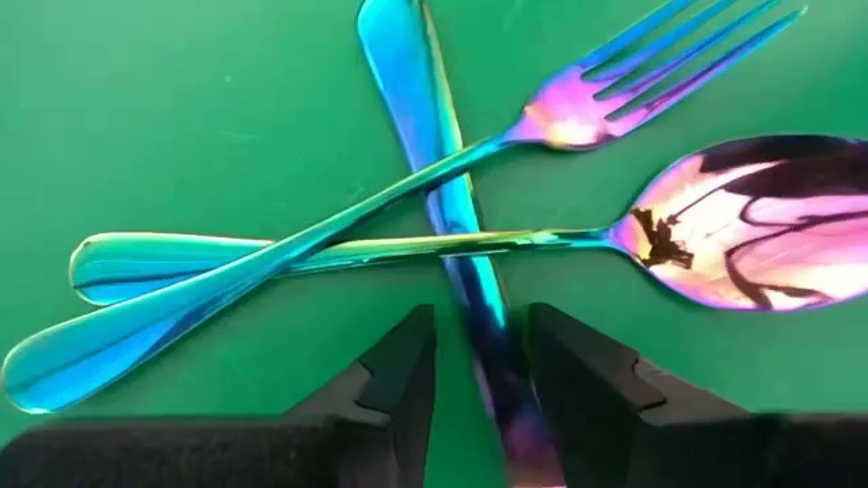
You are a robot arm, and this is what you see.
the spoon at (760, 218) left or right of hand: right
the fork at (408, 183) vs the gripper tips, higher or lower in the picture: higher
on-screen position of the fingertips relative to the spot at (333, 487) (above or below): above
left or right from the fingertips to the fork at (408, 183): left
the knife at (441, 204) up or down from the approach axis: up
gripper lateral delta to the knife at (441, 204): left by 1 cm
